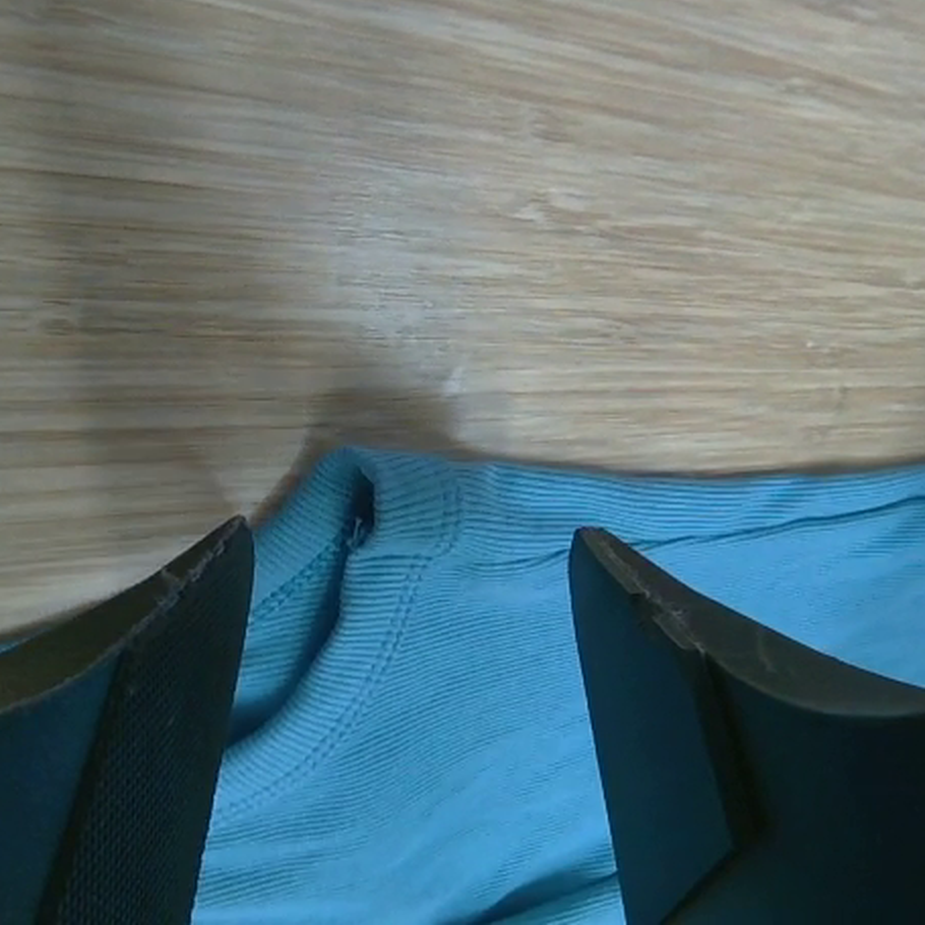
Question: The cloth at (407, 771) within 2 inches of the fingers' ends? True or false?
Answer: false

